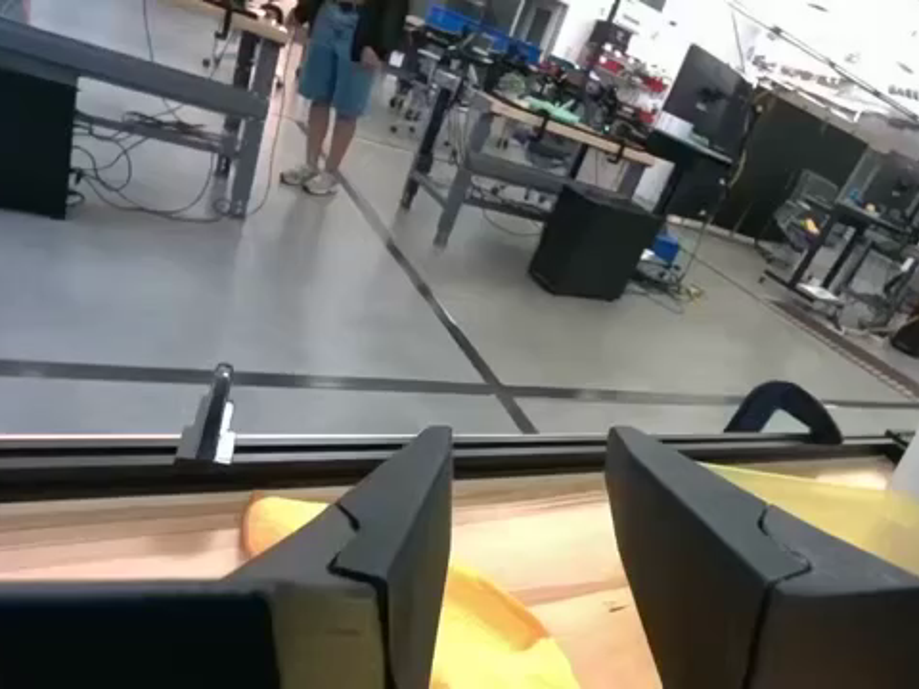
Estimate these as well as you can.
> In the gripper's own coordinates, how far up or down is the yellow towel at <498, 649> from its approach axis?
Go 17.1 centimeters down.
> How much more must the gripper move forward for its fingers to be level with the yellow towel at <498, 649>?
Estimated 12.4 centimeters.
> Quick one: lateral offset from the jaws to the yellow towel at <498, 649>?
0.3 centimeters to the left, roughly.
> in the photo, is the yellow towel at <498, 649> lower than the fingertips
Yes.
